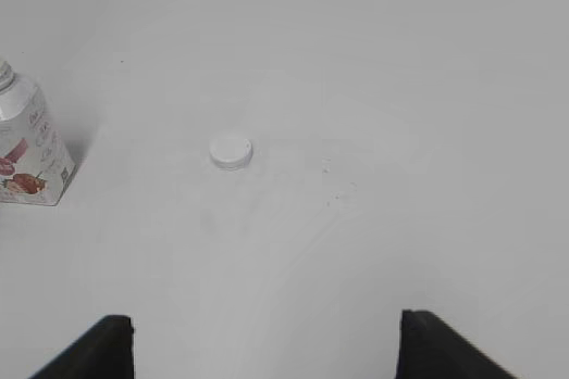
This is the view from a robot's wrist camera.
Of the cap at x=231, y=151 and the bottle at x=9, y=135, the shallower in depth is the bottle.
To fit around the cap at x=231, y=151, the fingers should spread 4 cm.
The direct distance between the cap at x=231, y=151 and the bottle at x=9, y=135 works out to 18 cm.
